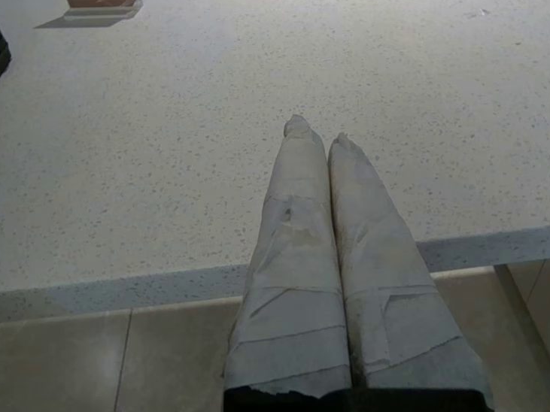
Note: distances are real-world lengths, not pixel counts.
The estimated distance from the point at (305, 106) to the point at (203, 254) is 175 mm.
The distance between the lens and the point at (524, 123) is 384 mm.
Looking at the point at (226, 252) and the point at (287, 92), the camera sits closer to the point at (226, 252).
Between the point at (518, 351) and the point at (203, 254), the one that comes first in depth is the point at (203, 254).
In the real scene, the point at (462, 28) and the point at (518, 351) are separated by 994 mm, point to point.
